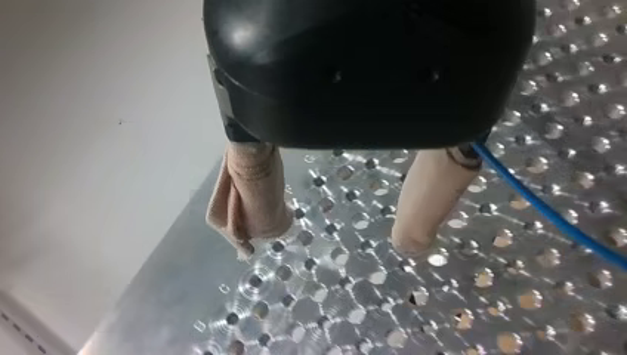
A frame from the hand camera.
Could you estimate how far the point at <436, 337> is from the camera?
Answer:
Close to 7.4 inches.
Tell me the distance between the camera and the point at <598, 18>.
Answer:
About 9.3 inches.
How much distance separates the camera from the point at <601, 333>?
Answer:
It's about 6.8 inches away.
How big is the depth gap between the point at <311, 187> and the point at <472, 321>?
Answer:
Just about 1.8 inches.
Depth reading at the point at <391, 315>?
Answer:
Depth: 7.7 inches.
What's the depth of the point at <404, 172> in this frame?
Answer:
It's roughly 8.9 inches from the lens.
